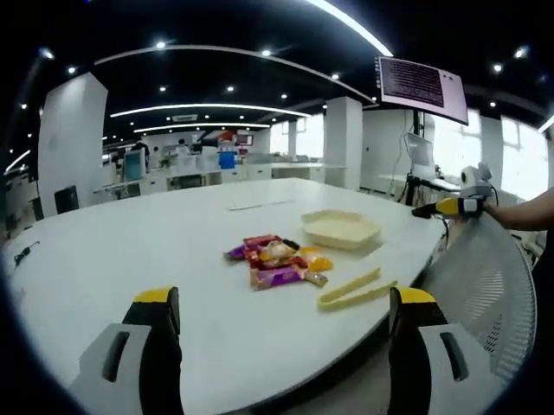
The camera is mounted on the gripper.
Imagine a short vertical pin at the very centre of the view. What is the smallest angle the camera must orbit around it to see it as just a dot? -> around 73°
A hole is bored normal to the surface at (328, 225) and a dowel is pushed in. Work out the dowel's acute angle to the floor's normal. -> around 4°
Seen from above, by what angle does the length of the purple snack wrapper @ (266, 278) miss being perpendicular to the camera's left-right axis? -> around 77°
